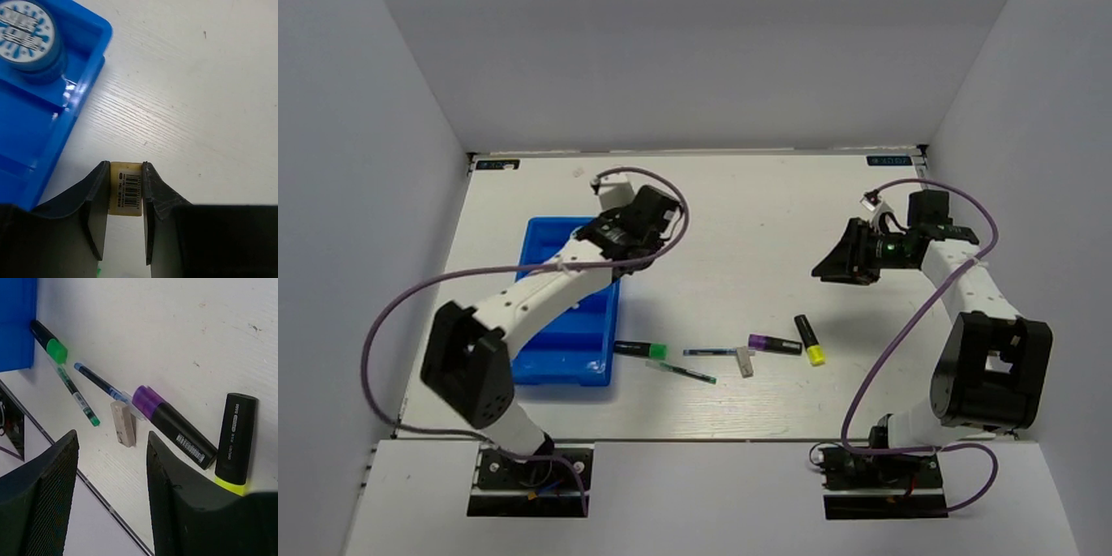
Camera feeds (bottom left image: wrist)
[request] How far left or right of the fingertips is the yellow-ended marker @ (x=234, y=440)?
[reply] Right by 9.4 cm.
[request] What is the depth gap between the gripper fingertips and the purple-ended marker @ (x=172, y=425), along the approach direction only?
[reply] 8.9 cm.
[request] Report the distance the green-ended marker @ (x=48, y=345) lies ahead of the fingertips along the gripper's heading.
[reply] 27.1 cm.
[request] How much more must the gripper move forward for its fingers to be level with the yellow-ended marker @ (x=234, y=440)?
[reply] 5.2 cm.
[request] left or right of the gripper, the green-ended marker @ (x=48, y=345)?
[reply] Left.
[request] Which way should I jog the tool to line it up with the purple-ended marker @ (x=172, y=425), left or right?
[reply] Right.
